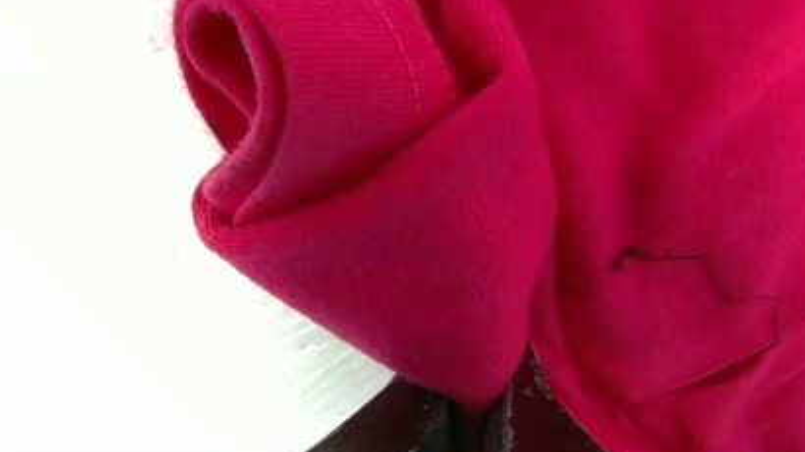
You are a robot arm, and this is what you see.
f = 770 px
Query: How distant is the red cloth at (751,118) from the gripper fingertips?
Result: 6.4 centimetres
